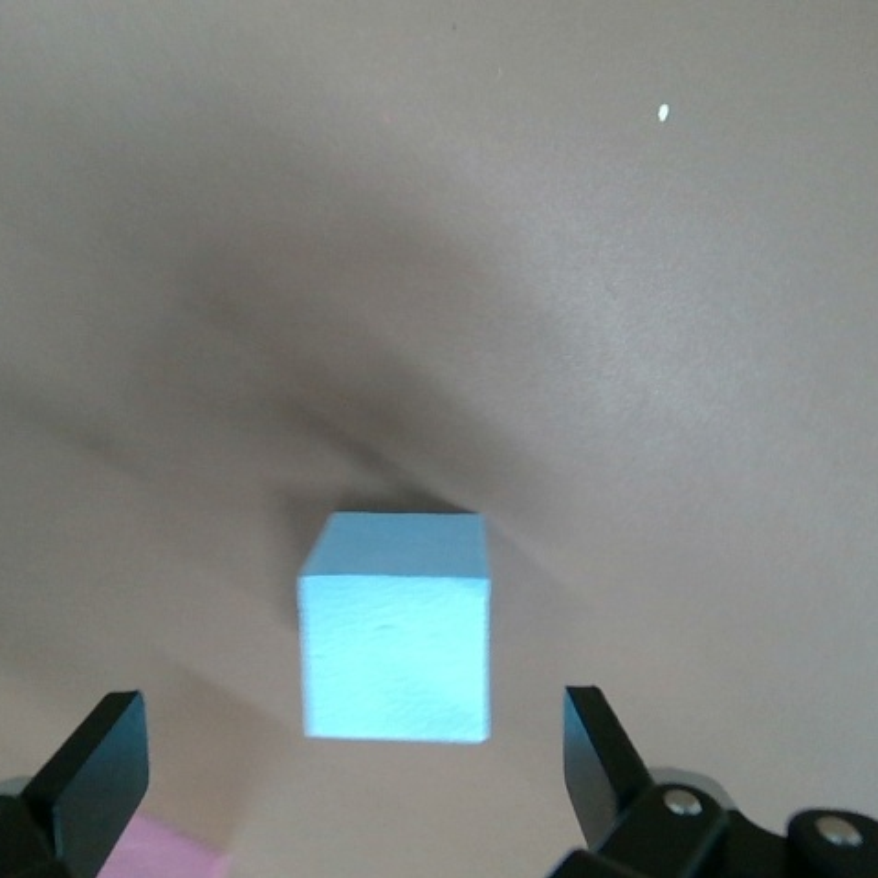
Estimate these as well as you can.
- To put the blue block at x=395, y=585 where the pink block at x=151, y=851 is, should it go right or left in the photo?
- Left
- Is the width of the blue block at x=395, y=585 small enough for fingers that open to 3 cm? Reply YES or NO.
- NO
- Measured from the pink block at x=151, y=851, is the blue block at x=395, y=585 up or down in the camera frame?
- Up
